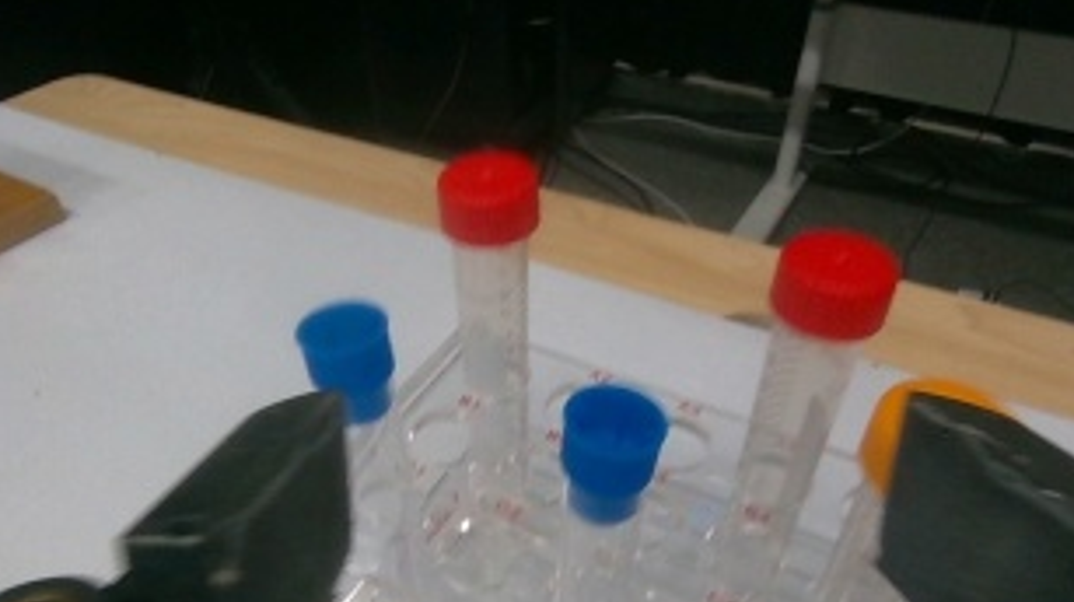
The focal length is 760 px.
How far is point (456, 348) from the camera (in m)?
0.196
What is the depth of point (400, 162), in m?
0.473
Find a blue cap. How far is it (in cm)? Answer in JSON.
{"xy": [610, 414], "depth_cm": 12.1}
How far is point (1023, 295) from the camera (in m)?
1.380
